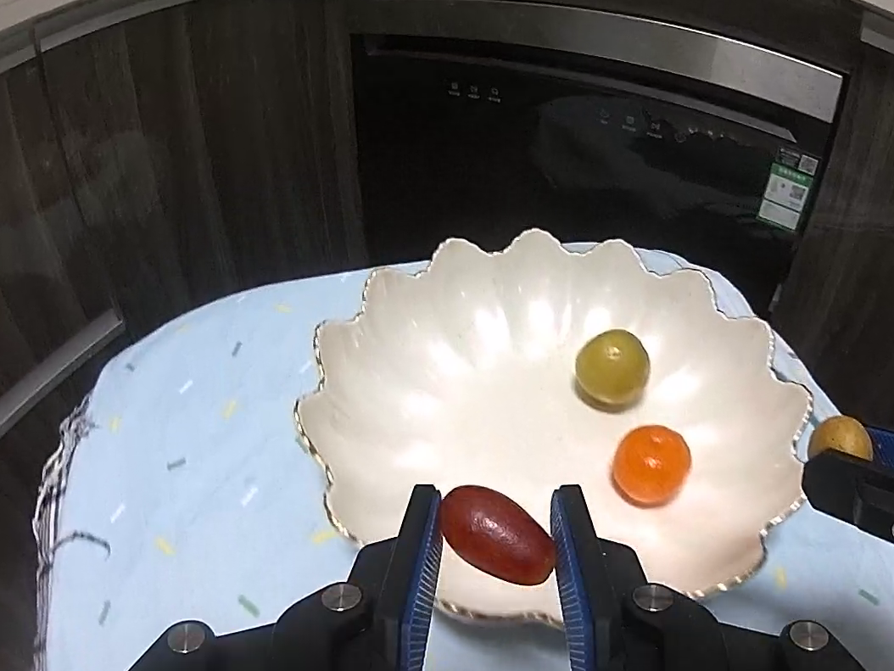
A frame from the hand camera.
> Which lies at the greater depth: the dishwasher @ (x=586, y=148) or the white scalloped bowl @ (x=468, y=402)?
dishwasher
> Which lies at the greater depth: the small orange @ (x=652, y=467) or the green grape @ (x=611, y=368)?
green grape
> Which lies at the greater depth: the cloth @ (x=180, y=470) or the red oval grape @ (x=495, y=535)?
cloth
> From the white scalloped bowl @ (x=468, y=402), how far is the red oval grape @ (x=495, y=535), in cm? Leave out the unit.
23.0
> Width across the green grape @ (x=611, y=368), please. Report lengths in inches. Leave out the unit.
1.9
